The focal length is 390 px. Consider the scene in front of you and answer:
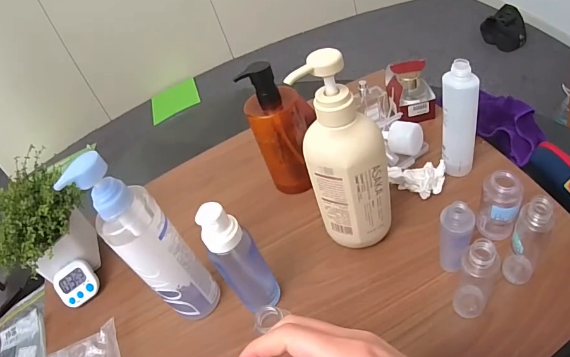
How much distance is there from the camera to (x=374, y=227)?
42.5 cm

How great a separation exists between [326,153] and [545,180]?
0.343 metres

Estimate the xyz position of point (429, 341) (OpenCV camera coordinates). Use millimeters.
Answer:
(150, 163, 352)

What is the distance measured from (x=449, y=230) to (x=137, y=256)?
0.310 metres

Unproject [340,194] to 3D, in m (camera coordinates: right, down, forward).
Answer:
(0.055, 0.015, 0.384)

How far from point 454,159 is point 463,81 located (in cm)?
11.7

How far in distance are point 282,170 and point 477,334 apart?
0.326 meters

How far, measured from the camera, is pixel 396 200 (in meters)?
0.500

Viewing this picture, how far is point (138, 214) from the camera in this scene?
13.86 inches

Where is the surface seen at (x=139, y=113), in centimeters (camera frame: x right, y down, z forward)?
(-95.0, -45.6, 241.4)

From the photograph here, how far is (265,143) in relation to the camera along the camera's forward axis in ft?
1.682

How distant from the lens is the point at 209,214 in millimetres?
343

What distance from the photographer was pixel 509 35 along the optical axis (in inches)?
77.64

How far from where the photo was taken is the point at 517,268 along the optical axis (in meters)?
0.379

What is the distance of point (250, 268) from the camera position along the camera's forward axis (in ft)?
1.290

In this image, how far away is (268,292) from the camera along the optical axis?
415 mm
